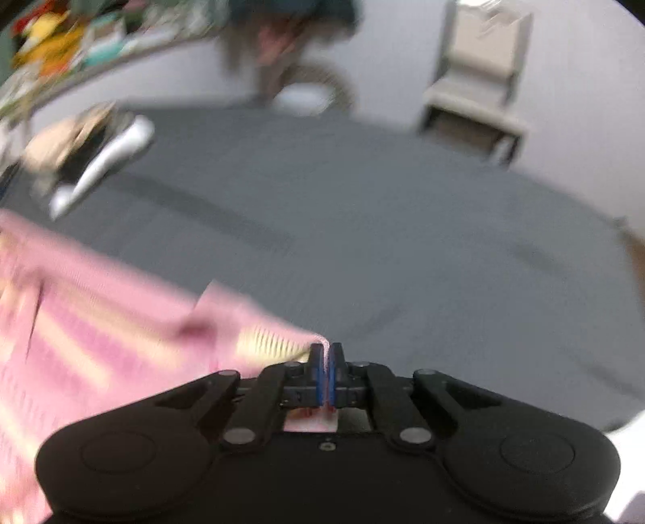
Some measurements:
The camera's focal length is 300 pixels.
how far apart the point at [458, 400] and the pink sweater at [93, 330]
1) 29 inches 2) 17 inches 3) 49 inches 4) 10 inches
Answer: 4)
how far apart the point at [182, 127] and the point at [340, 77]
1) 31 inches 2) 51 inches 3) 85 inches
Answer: 2)
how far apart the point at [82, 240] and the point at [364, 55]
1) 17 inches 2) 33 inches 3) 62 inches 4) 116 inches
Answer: 3)
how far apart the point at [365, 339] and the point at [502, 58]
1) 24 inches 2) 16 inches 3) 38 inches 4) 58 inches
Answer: 4)
